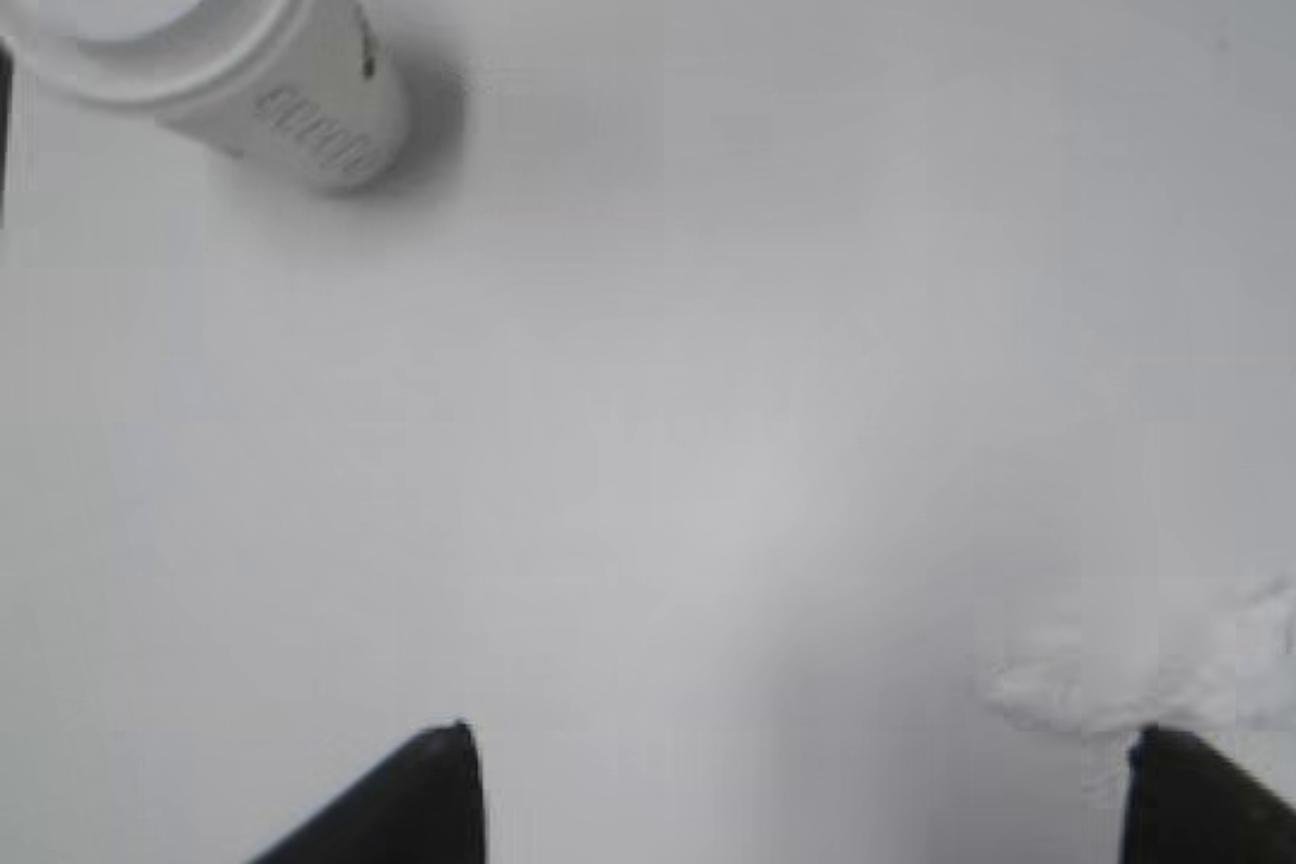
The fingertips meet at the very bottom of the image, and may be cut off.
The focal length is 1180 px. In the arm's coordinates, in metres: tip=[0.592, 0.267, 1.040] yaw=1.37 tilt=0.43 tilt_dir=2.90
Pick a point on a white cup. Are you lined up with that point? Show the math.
White cup: pixel (240, 56)
Going straight down, the gripper lands at: (770, 660)
Gap right in the picture ≈ -0.134 m
Gap up in the picture ≈ 0.151 m
Picture right, in the arm's axes = (cos(yaw), sin(yaw)) = (cos(1.37), sin(1.37)) = (0.199, 0.980)
Picture up, in the arm's axes = (-sin(yaw), cos(yaw)) = (-0.980, 0.199)
Move = gap right × picture right + gap up × picture up = -0.134 × (0.199, 0.980) + 0.151 × (-0.980, 0.199) = (-0.175, -0.101) m
Target = tip + move = (0.592, 0.267) + (-0.175, -0.101) = (0.417, 0.166) m
Length of the move = √((-0.175)² + (-0.101)²) = 0.202 m
Lined up (within 0.02 m)? 0.202 ≥ 0.02, so no
